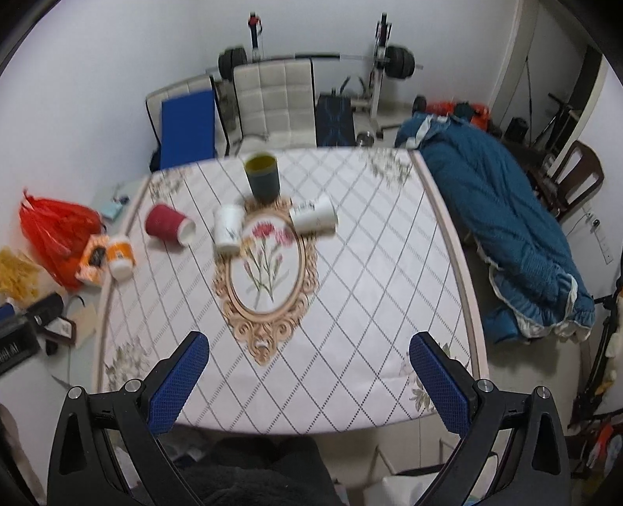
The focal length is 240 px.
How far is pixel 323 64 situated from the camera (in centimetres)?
171.8

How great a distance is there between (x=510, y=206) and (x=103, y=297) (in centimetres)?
188.7

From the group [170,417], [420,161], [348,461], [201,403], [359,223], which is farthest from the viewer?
[348,461]

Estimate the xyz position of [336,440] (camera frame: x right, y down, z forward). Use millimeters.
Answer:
(116, 862, 862)

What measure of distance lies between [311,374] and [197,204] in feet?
1.68

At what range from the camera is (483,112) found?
1642 millimetres

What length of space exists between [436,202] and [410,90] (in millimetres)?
2177

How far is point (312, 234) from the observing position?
54.2 centimetres

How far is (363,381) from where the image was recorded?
15.28 inches

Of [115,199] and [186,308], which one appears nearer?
[186,308]

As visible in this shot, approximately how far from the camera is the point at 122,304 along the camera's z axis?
0.46 meters

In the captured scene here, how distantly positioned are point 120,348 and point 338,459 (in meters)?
1.02

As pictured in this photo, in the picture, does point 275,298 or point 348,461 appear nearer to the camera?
point 275,298

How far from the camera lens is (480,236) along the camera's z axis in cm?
103.8

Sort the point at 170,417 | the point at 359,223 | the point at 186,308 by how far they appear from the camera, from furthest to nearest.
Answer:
the point at 359,223 → the point at 186,308 → the point at 170,417

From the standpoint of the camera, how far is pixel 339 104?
1833 millimetres

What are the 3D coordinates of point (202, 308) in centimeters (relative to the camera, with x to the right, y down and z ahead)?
(-22.8, 11.5, 46.0)

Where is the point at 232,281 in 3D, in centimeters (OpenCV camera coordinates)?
(-16.8, 5.9, 49.1)

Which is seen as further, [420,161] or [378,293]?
[420,161]

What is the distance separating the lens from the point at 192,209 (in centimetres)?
59.1

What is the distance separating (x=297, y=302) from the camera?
46.7 cm

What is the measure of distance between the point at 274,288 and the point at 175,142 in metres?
1.05

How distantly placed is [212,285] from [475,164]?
161.9 centimetres
